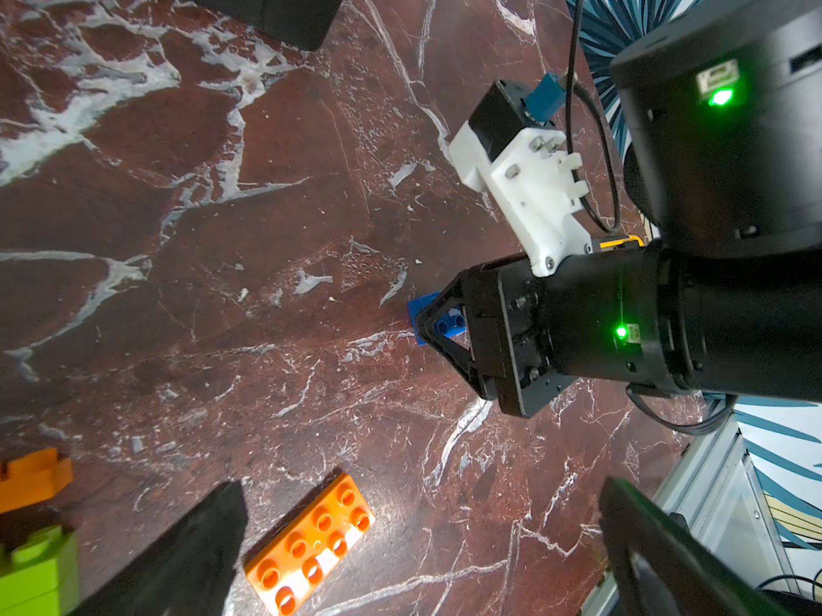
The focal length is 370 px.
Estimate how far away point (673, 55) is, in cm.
9.4
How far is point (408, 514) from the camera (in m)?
0.239
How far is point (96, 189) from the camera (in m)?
0.183
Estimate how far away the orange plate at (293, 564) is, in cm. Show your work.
True span ≈ 3.3 cm
Edge pixels: (290, 523), (332, 568)
Apparent span = √((332 - 290)² + (568 - 523)²) = 62 px
Depth = focal length · true span / apparent span = 370 · 3.3 / 62 = 19.7 cm
